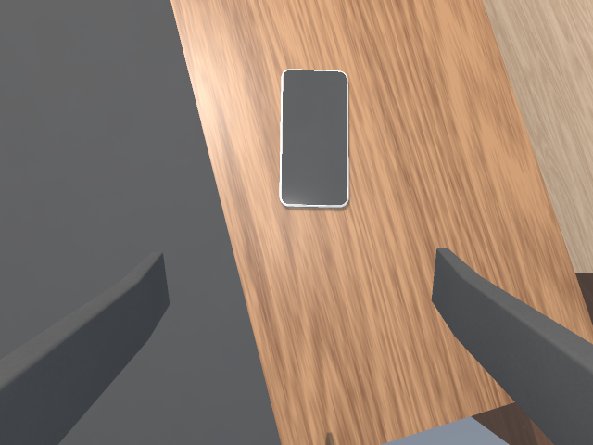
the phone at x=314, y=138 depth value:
17.0in
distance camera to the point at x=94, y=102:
17.0in
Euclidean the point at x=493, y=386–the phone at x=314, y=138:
12.7in
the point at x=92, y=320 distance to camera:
4.1in
